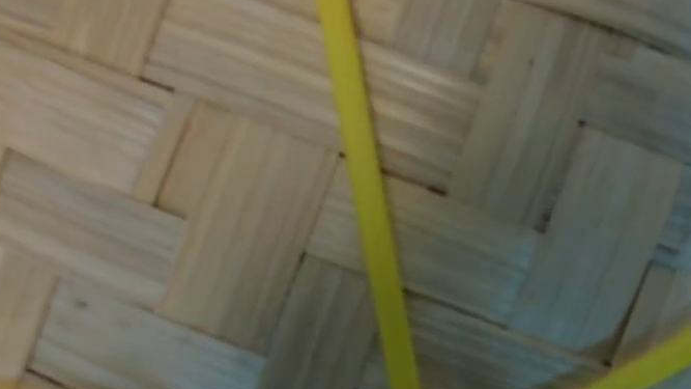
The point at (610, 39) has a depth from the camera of 12.8 centimetres.
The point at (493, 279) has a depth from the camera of 12.9 centimetres.
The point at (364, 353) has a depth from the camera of 13.0 centimetres.
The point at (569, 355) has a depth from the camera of 12.9 centimetres.
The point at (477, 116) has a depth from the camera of 12.8 centimetres.
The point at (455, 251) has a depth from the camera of 12.9 centimetres.
